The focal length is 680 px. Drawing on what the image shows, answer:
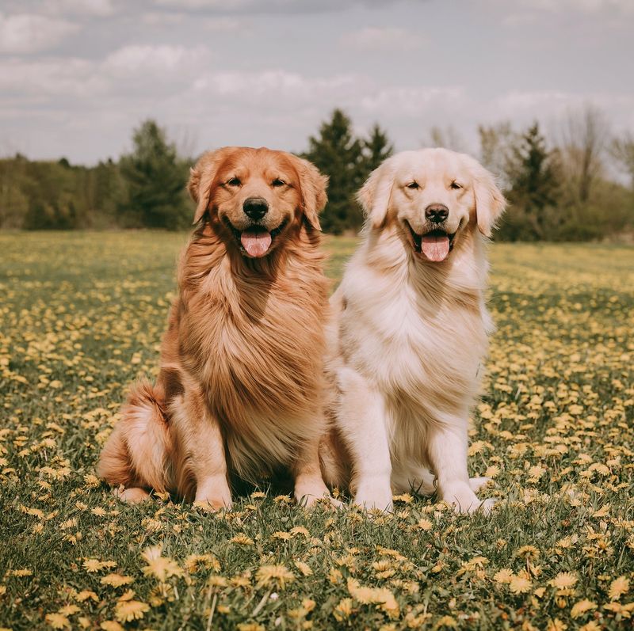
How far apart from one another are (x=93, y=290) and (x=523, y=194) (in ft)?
116

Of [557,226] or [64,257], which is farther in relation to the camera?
[557,226]

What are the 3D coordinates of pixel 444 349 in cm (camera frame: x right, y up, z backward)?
(66, -18, -352)

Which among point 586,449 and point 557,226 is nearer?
point 586,449

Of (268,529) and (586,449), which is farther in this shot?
(586,449)

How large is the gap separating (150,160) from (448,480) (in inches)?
1801

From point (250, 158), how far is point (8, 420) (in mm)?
2584

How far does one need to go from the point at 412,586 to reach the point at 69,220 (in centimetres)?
4459

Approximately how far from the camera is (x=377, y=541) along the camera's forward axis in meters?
2.79

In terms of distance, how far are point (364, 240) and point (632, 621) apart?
231 centimetres

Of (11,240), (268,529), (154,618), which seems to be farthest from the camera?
(11,240)

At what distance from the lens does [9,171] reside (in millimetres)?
43281

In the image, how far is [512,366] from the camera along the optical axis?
19.4ft

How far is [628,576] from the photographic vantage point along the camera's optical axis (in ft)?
8.04

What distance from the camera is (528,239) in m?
41.3

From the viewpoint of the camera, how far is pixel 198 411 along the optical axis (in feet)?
11.2

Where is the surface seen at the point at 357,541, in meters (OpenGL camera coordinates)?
(0.17, -0.93, -2.79)

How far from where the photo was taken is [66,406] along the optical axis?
4.98 metres

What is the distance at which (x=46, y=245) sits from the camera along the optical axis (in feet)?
94.9

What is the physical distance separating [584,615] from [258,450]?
5.93 ft

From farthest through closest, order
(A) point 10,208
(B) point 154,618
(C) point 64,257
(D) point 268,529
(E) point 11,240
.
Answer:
(A) point 10,208 > (E) point 11,240 > (C) point 64,257 > (D) point 268,529 > (B) point 154,618

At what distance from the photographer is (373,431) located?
3482mm

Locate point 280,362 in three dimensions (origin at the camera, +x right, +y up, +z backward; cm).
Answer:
(-19, -24, -348)
